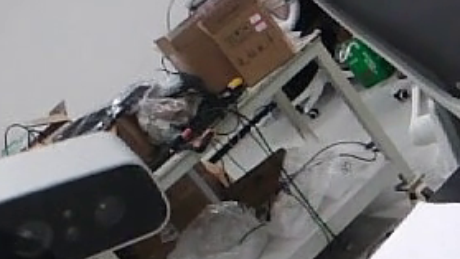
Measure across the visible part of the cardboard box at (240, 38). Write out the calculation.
True span ≈ 17.8 cm
Edge pixels: (223, 52), (269, 17)
Span in pixels = √((269 - 223)² + (52 - 17)²) = 58 px
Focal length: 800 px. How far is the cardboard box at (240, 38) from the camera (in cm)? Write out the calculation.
Depth = focal length · true span / span in pixels = 800 · 17.8 / 58 = 245.5 cm
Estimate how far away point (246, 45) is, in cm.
247.4
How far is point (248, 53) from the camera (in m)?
2.482
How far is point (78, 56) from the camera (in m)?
3.625
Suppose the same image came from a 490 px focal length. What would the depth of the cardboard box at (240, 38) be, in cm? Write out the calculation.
Depth = focal length · true span / span in pixels = 490 · 17.8 / 58 = 150.4 cm
